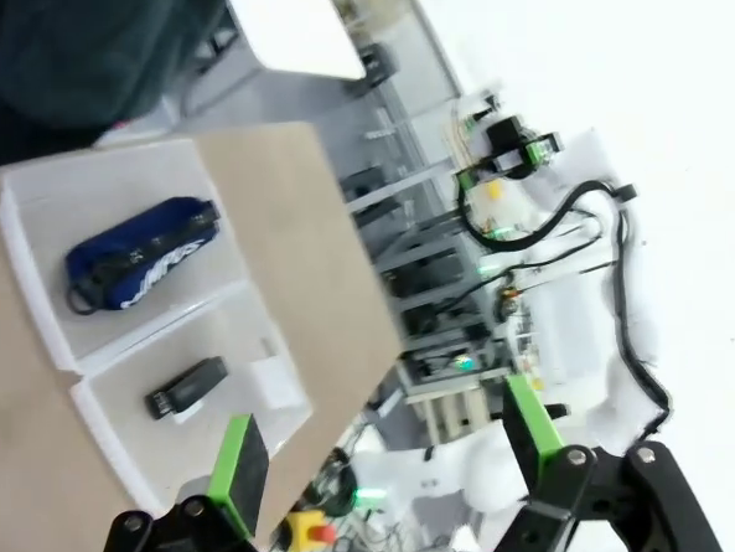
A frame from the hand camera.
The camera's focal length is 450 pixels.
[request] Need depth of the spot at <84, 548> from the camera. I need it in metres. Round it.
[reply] 0.3 m.
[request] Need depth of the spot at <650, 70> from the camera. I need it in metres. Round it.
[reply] 2.6 m.
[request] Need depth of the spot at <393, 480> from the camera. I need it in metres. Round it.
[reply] 0.8 m.
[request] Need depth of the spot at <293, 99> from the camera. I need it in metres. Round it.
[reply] 2.6 m.
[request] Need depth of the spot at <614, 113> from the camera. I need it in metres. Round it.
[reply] 2.8 m.
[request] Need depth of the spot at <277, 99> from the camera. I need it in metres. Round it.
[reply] 2.5 m.
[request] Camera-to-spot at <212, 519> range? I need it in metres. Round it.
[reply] 0.1 m.
